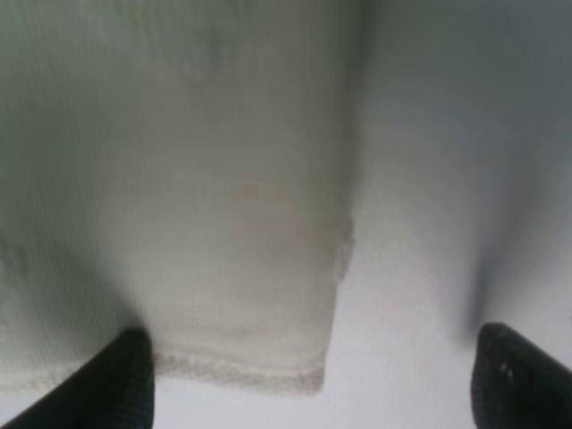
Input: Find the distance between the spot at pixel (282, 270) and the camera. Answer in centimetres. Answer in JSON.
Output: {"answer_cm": 11.0}
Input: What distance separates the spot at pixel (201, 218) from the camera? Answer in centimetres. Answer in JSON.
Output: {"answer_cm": 10.5}
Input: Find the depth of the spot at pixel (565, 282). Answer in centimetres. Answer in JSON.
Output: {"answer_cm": 11.1}
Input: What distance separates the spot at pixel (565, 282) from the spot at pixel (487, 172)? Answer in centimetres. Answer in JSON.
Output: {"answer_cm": 3.2}
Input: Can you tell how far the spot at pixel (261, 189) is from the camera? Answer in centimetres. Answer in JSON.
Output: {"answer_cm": 10.2}
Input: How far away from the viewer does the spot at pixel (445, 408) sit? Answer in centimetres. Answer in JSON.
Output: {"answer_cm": 12.5}
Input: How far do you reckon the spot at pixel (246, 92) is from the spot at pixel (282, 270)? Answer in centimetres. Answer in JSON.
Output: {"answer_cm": 3.7}
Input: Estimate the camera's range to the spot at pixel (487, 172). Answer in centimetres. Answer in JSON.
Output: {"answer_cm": 9.9}
